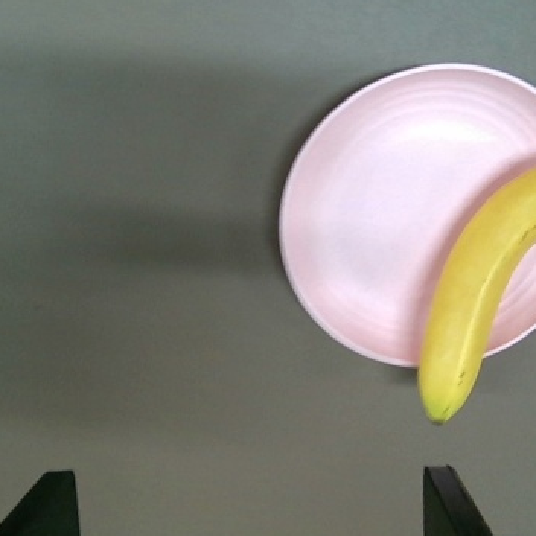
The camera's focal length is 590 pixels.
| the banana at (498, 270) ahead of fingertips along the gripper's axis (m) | 0.188 |
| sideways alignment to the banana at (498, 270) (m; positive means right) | 0.136 |
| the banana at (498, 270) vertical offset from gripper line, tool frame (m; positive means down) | -0.035 |
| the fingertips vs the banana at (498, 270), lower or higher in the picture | lower |
